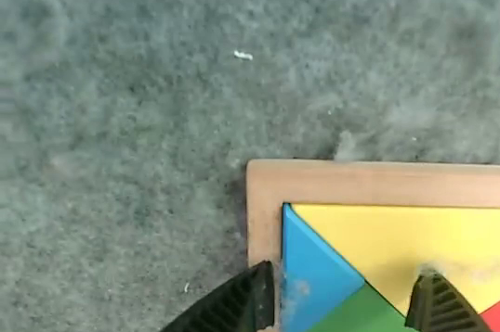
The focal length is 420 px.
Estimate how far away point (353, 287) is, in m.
0.126
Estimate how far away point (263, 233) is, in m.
0.122
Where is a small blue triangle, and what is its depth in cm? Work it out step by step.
Location: (321, 279)
Edge pixels: (284, 275), (361, 277)
Size in pixels = √((361 − 284)² + (277 − 275)²) = 77 px
Actual size ≈ 2.3 cm
Distance = focal length × actual size / size in pixels = 420 × 2.3 / 77 = 12.5 cm
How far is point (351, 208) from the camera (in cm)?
11.6
